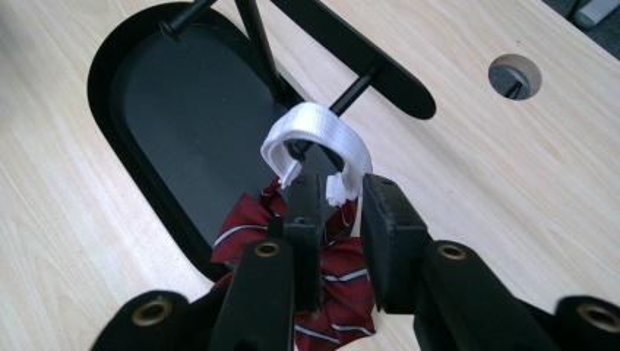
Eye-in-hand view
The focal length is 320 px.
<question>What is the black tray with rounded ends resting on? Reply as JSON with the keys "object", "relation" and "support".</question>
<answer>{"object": "black tray", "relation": "on", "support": "table"}</answer>
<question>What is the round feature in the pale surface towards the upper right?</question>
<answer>A cable hole</answer>
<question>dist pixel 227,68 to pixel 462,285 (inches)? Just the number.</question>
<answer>12.2</answer>
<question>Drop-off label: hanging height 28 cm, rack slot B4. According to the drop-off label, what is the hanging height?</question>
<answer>28 cm</answer>
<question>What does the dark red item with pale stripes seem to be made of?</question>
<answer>It seems to be made of fabric.</answer>
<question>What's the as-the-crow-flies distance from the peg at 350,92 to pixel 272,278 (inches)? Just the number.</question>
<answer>2.9</answer>
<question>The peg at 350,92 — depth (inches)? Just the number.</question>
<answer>4.4</answer>
